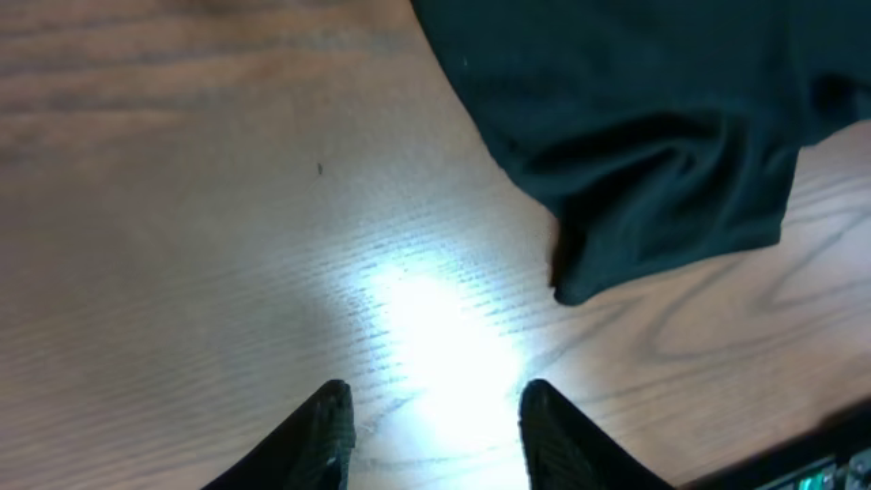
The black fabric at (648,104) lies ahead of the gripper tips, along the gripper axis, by 18.1 centimetres.
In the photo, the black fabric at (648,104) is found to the right of the gripper.
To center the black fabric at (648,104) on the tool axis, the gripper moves 11.5 centimetres to the right and 3.5 centimetres up.
